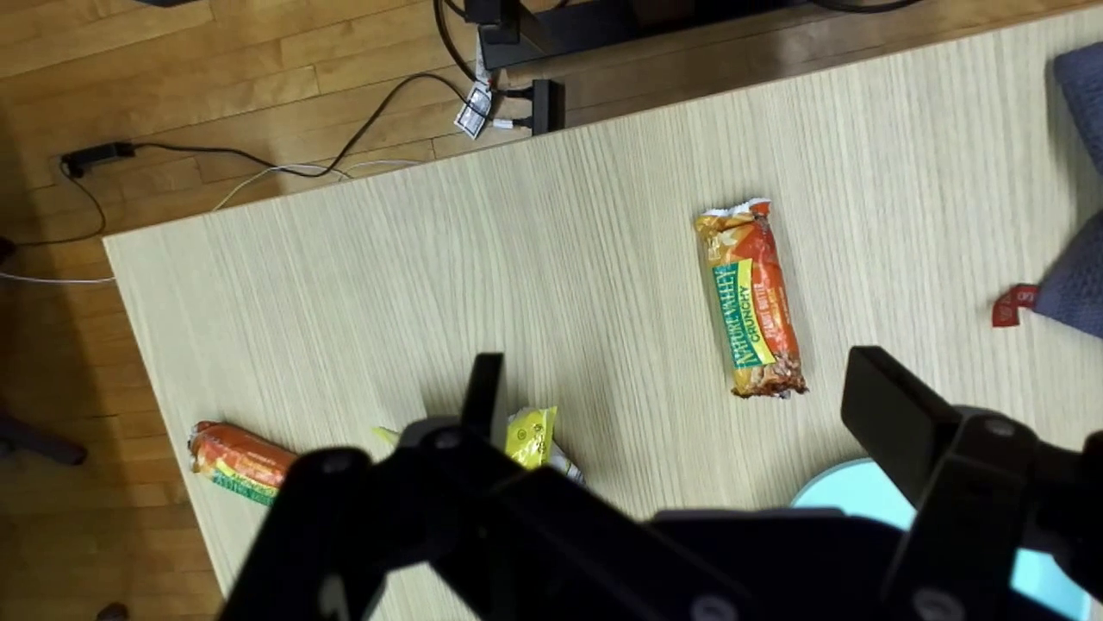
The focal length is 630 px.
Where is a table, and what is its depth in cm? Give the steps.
Position in the image: (414, 285)
Endpoints: (171, 437), (1069, 229)
Size in pixels = sqrt((1069 - 171)^2 + (437 - 229)^2) = 922 px
Actual size ≈ 65.5 cm
Distance from the camera = focal length * actual size / size in pixels = 630 * 65.5 / 922 = 44.8 cm
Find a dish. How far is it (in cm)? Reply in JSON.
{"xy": [854, 493], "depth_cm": 41.5}
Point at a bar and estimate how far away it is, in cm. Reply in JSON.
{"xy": [752, 303], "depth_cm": 37.9}
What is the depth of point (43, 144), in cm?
132.2
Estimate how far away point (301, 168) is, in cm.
121.8
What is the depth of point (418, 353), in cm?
46.2
